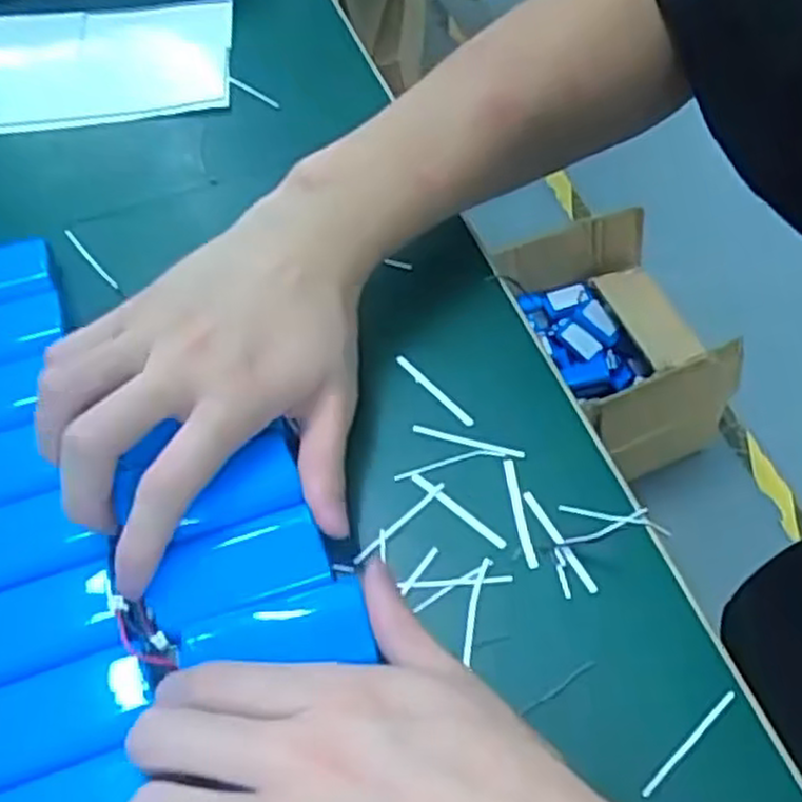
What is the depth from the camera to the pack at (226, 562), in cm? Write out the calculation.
Opposite edges: (144, 603), (322, 538)
True span parallel to the image plane ≈ 7.3 cm
Span in the image = √((322 - 144)² + (603 - 538)²) = 189 px
Focal length ≈ 830 px
Distance = focal length · true span / span in the image = 830 · 7.3 / 189 = 32.1 cm
